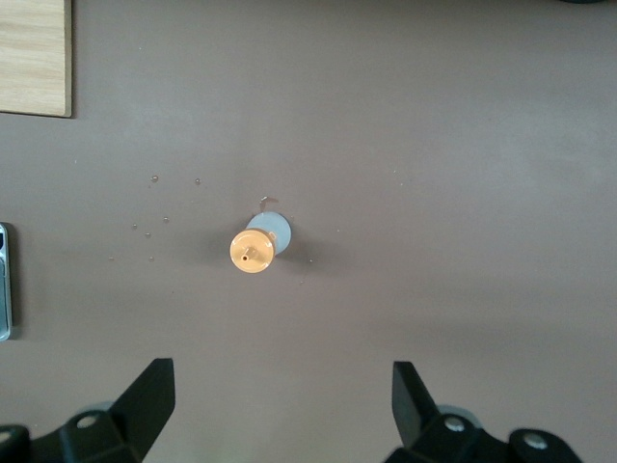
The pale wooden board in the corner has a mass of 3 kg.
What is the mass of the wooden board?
The wooden board has a mass of 3 kg.
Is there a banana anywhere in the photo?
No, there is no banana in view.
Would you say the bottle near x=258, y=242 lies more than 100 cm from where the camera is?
no
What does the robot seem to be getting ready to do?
Possibly pick up the small capped object.
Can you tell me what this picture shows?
Two black gripper fingers reach in over a plain grey surface holding a small light-blue object with an orange top, some scattered droplets, and parts of a pale wooden board and a bluish item at the left edge.
